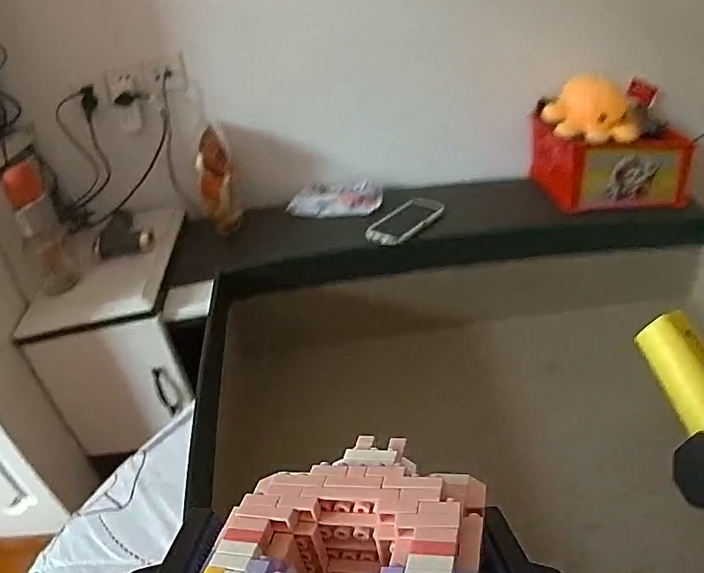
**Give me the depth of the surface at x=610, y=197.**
104.6 cm.

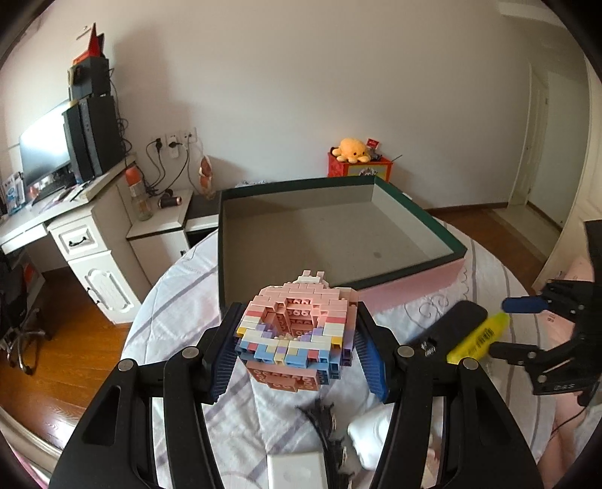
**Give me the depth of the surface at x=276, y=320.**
10.4 cm.

